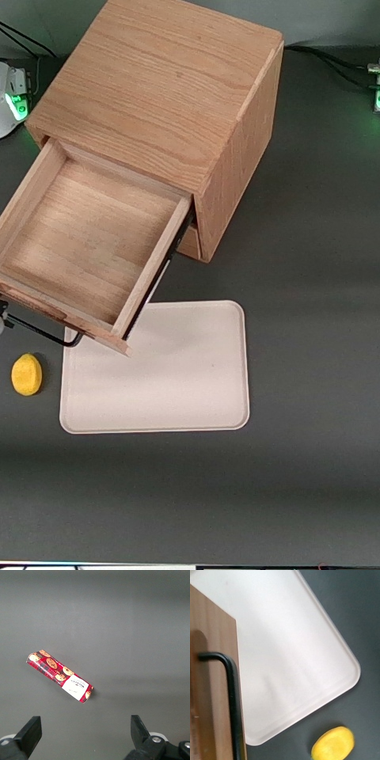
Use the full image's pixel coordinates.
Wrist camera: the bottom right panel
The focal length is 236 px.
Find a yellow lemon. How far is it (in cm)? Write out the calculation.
Location: (333, 745)
Edge pixels: (322, 735), (345, 758)
Apparent size = √((345 - 322)² + (758 - 735)²) = 33 px
Physical size ≈ 5.6 cm
Distance = focal length × physical size / apparent size = 236 × 5.6 / 33 = 40.0 cm
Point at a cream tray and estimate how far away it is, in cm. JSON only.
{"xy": [276, 646], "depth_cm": 45.8}
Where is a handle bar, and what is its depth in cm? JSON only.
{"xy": [235, 737], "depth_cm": 18.7}
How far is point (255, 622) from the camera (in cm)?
46.2
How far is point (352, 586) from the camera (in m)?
0.443
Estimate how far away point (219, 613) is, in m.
0.251
